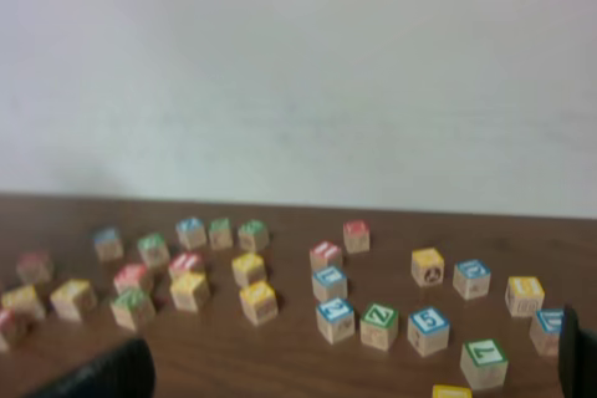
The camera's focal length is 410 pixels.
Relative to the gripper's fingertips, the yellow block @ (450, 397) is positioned 80 millimeters right, 187 millimeters down and 161 millimeters forward.
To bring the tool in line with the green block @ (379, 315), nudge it right.
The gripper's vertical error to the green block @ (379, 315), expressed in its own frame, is 180 millimeters down.
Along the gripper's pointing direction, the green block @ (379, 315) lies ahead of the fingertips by 256 millimeters.
